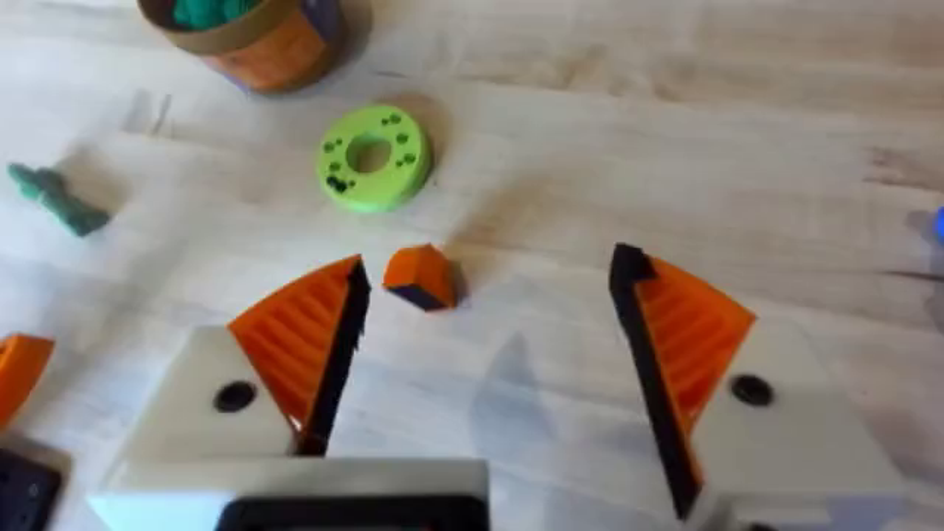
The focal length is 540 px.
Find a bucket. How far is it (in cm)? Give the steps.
Location: (270, 49)
Endpoints: (177, 46), (339, 46)
Span in the image = 339 - 177 = 162 px
Real span ~ 12.2 cm
Depth = focal length * real span / span in the image = 540 * 12.2 / 162 = 40.7 cm
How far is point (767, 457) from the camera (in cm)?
10.4
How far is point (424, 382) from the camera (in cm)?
37.4
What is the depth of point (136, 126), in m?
0.499
